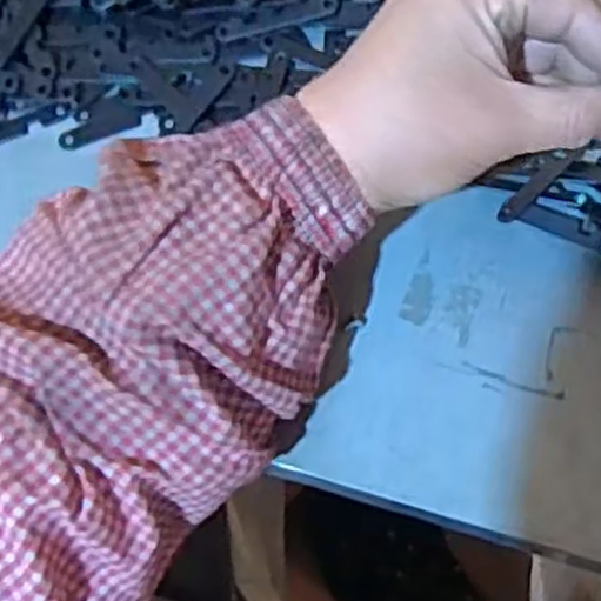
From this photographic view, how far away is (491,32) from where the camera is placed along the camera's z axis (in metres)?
0.311

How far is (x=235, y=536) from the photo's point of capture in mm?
657

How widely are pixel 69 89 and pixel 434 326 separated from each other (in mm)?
182

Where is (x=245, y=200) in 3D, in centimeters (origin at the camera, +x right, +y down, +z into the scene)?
(-1.6, -3.1, 30.9)

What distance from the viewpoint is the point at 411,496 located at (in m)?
0.350

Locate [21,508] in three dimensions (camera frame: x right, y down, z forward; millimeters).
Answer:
(-83, 64, 293)

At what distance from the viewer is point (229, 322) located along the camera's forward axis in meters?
0.301

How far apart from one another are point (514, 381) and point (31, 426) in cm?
17.7

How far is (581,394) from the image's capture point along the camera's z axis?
35.4cm

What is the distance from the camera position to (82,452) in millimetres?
305

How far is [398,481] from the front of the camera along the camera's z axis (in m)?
0.352

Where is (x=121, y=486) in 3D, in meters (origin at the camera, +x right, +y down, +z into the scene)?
(-0.058, 0.062, 0.313)

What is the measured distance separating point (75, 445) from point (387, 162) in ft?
0.445

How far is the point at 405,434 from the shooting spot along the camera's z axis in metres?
0.358

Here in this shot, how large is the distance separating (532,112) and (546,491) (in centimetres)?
14.0

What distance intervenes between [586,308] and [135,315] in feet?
0.584

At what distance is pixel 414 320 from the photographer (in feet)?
1.222
